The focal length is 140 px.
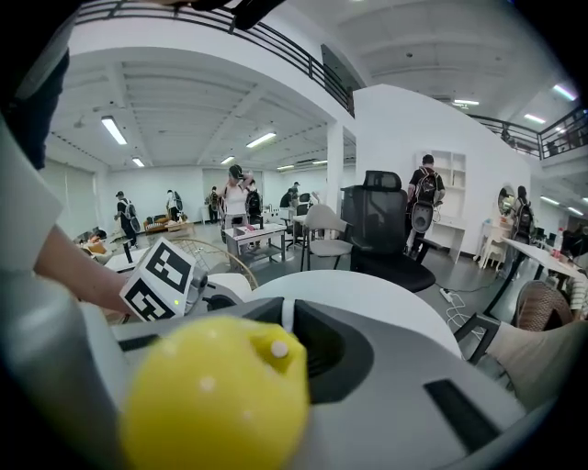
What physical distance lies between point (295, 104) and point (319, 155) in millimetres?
2801

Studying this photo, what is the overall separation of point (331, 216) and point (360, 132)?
2.683 metres

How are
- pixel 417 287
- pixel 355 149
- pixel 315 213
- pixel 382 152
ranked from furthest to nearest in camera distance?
pixel 355 149 → pixel 382 152 → pixel 315 213 → pixel 417 287

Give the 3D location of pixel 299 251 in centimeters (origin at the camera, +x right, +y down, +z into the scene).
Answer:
(11.4, 36.1, 246.8)

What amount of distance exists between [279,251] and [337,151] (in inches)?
83.10

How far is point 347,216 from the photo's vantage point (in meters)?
2.058

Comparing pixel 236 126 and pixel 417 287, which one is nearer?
pixel 417 287

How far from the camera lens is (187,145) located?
3.125 metres

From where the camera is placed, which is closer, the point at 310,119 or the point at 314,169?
the point at 310,119

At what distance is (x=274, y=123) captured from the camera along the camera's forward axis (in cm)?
271.0

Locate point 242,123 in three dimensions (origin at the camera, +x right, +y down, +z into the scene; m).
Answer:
(-1.135, -2.439, 2.552)

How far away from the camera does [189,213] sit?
16.917 feet

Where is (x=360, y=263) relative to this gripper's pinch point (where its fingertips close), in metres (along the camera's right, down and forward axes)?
(0.480, 0.170, 0.792)

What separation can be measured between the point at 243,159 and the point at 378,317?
5.824m

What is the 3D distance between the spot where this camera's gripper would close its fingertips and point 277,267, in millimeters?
1909

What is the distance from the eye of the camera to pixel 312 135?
3.169 meters

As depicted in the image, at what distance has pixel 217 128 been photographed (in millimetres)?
2612

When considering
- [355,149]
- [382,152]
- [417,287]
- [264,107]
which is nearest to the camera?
[417,287]

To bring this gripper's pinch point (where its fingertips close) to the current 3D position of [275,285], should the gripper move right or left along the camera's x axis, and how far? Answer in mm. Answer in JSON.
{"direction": "left", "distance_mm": 45}

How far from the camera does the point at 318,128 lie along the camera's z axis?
2.896m

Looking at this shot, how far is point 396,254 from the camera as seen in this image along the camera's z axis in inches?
40.08

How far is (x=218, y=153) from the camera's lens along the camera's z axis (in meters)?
4.282

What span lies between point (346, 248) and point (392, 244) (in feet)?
1.319

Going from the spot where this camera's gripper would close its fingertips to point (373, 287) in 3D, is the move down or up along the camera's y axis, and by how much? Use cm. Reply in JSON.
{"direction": "down", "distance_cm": 10.9}

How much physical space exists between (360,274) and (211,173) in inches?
262.76

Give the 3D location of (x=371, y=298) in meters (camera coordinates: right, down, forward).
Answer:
(0.208, 0.176, 0.316)

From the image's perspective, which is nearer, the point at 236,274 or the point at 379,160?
the point at 236,274
